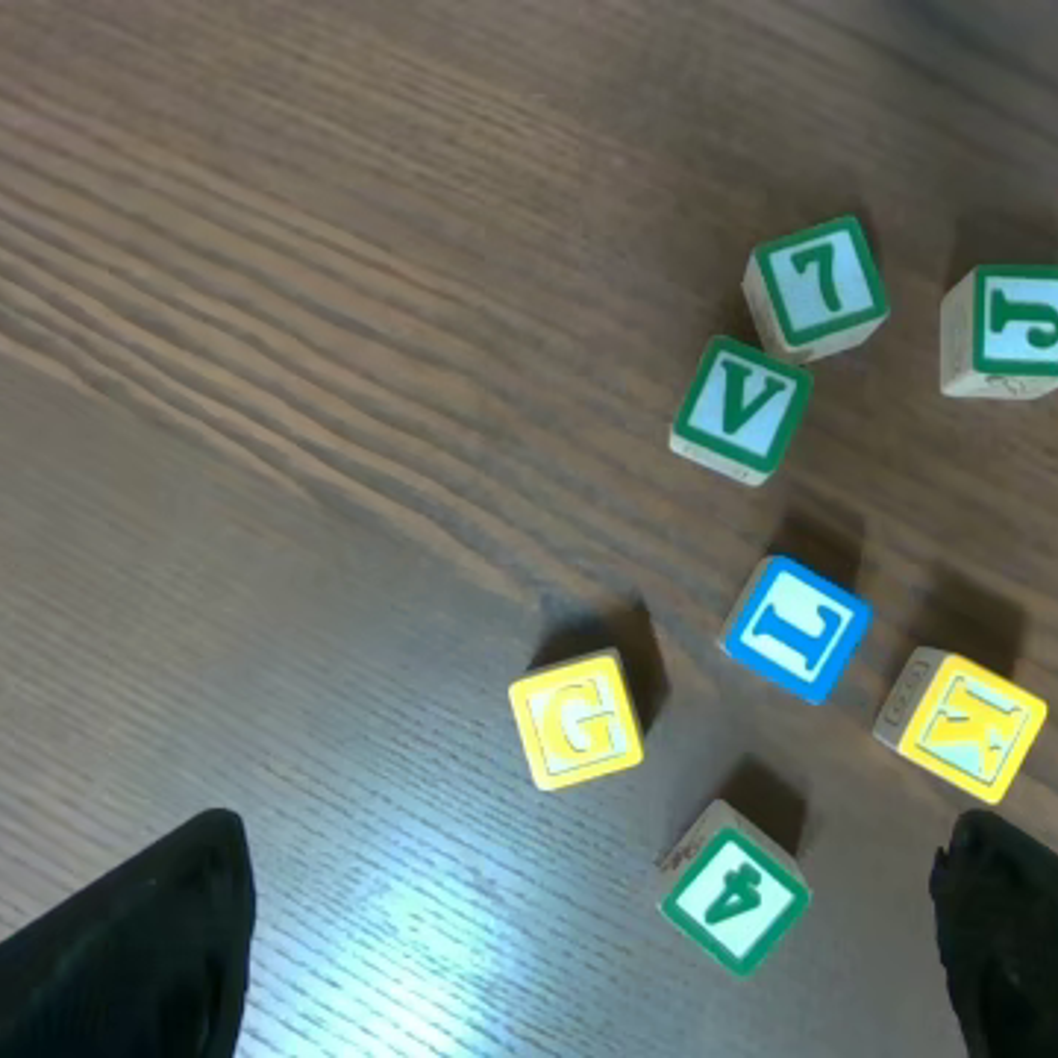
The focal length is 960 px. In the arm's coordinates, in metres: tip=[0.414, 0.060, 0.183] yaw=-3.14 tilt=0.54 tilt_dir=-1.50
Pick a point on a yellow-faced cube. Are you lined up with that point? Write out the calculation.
Yellow-faced cube: pixel (574, 715)
Spot straight below the gripper: (603, 708)
Gap right in the image ~ -0.007 m
Gap up in the image ~ -0.002 m
Image right, in the arm's axes = (cos(yaw), sin(yaw)) = (cos(-3.14), sin(-3.14)) = (-1.000, -0.002)
Image up, in the arm's axes = (-sin(yaw), cos(yaw)) = (0.002, -1.000)
Move = gap right * image right + gap up * image up = -0.007 * (-1.000, -0.002) + (-0.002) * (0.002, -1.000) = (0.007, 0.002) m
New position = tip + move = (0.414, 0.060) + (0.007, 0.002) = (0.421, 0.062) m
Length of the move = sqrt(0.007**2 + 0.002**2) = 0.007 m
Lined up (within 0.02 m)? 0.007 < 0.02, so yes
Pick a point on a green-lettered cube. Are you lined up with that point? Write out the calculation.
Green-lettered cube: pixel (739, 415)
Spot straight below the gripper: (603, 708)
Gap right in the image ~ 0.036 m
Gap up in the image ~ 0.079 m
Image right, in the arm's axes = (cos(yaw), sin(yaw)) = (cos(-3.14), sin(-3.14)) = (-1.000, -0.002)
Image up, in the arm's axes = (-sin(yaw), cos(yaw)) = (0.002, -1.000)
Move = gap right * image right + gap up * image up = 0.036 * (-1.000, -0.002) + 0.079 * (0.002, -1.000) = (-0.036, -0.079) m
New position = tip + move = (0.414, 0.060) + (-0.036, -0.079) = (0.378, -0.019) m
Length of the move = sqrt((-0.036)**2 + (-0.079)**2) = 0.087 m
Lined up (within 0.02 m)? 0.087 >= 0.02, so no
